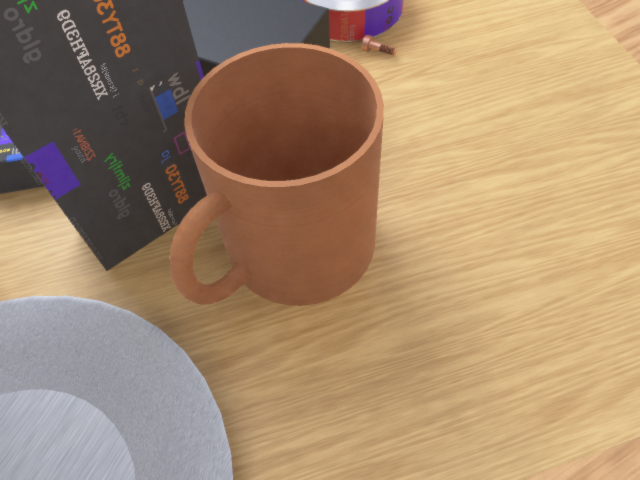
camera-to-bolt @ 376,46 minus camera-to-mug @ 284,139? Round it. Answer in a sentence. The depth of the bolt @ 376,46 exceeds that of the mug @ 284,139 by 9 cm.
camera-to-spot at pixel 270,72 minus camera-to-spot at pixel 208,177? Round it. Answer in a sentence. The depth of the spot at pixel 270,72 exceeds that of the spot at pixel 208,177 by 4 cm.
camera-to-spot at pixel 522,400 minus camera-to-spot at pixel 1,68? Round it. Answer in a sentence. The depth of the spot at pixel 522,400 exceeds that of the spot at pixel 1,68 by 6 cm.
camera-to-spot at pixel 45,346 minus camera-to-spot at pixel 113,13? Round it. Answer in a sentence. The depth of the spot at pixel 45,346 exceeds that of the spot at pixel 113,13 by 6 cm.
